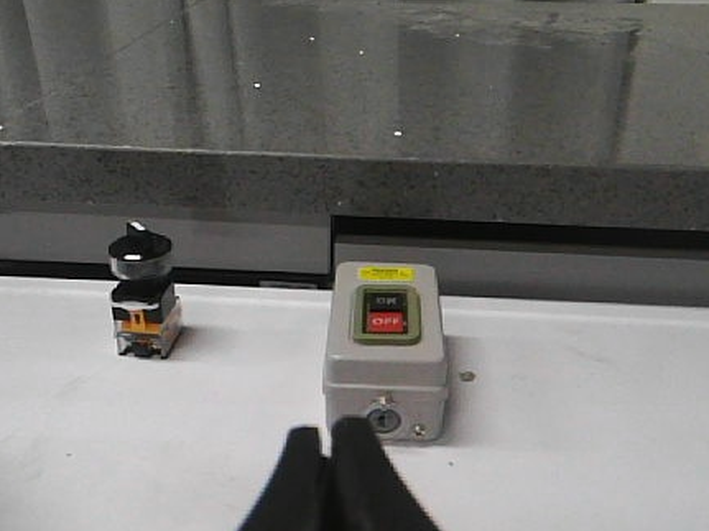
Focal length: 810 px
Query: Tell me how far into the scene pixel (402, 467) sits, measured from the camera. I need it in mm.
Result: Roughly 383 mm.
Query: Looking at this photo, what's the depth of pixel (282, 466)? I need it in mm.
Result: That's 98 mm.
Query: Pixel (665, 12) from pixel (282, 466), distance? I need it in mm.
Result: That's roughly 1033 mm.
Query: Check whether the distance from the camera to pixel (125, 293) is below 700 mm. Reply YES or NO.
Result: YES
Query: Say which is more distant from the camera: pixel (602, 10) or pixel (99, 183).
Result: That would be pixel (602, 10).
